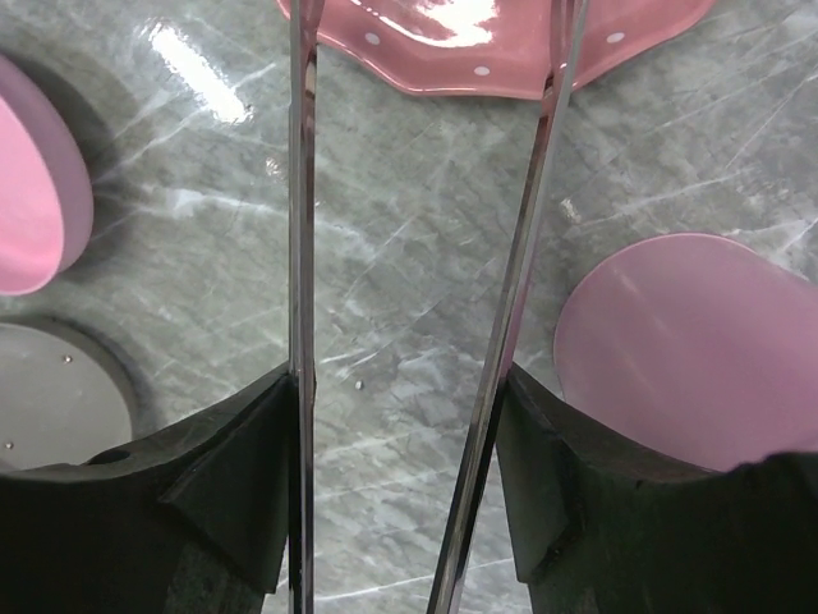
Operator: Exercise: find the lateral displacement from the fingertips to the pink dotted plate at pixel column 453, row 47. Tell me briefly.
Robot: About 1.7 cm right, I think.
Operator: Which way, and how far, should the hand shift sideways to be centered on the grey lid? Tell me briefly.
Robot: It's 18.8 cm left.
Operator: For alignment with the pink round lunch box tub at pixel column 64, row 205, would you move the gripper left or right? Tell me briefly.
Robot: From what I can see, left.
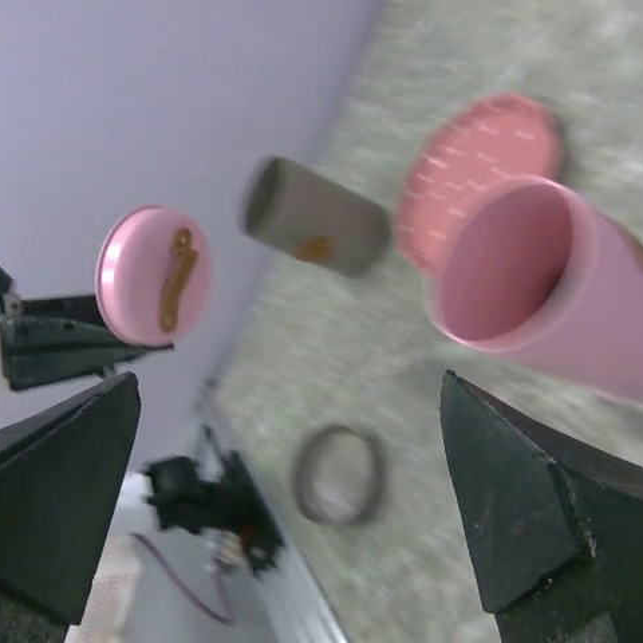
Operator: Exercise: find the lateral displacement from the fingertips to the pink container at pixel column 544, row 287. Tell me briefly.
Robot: About 18.1 cm right, I think.
